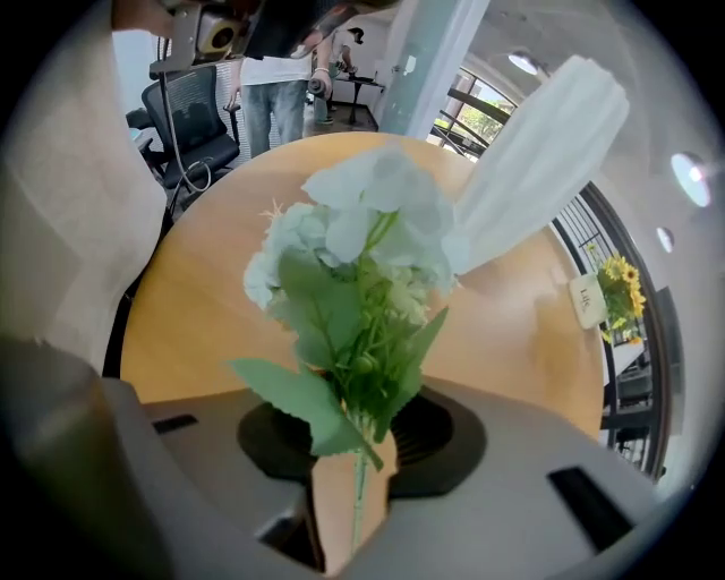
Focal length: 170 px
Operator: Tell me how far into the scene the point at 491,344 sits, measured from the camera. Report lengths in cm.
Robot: It's about 15 cm away.
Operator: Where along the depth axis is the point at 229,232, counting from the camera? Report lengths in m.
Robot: Somewhere near 0.15 m.
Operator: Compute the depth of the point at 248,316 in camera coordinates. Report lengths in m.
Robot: 0.12 m or so.
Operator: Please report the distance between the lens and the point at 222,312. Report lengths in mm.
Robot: It's 117 mm away.
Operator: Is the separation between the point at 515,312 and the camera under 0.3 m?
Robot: yes
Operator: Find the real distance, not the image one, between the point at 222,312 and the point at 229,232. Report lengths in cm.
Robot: I'd say 9 cm.
